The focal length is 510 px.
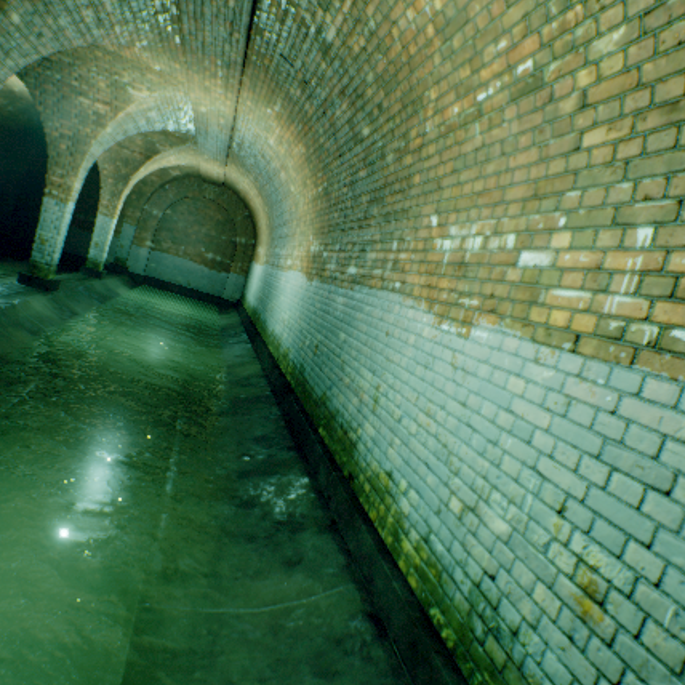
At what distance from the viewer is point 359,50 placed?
466 cm

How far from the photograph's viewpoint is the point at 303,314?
8030 millimetres

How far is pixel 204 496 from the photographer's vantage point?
4.49 metres

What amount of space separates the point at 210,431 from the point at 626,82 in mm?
5319

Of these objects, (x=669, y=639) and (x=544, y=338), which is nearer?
(x=669, y=639)

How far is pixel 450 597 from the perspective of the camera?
105 inches

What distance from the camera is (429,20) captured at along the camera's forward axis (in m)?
3.53

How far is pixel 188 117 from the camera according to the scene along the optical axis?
1076 centimetres

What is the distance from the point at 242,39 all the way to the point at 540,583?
6317 mm

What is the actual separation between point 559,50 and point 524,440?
1.90 metres

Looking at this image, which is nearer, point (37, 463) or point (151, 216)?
point (37, 463)

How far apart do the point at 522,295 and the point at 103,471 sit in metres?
3.97

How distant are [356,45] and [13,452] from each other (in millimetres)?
4803

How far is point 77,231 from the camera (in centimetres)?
1917

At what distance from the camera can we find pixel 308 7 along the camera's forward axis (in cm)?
482

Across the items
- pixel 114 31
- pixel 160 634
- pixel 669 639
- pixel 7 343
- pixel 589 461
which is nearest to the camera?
pixel 669 639

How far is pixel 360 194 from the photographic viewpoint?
597cm

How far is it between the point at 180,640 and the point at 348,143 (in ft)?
17.3

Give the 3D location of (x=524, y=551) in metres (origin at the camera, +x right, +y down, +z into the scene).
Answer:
(0.78, 0.91, 2.28)

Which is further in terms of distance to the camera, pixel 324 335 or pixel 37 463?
pixel 324 335

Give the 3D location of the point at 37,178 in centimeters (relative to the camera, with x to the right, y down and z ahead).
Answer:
(-1145, -614, 1853)

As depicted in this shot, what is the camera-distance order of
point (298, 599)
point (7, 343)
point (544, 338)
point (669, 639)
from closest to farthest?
1. point (669, 639)
2. point (544, 338)
3. point (298, 599)
4. point (7, 343)

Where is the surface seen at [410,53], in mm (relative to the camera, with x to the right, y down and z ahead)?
(510, -2208, 3946)
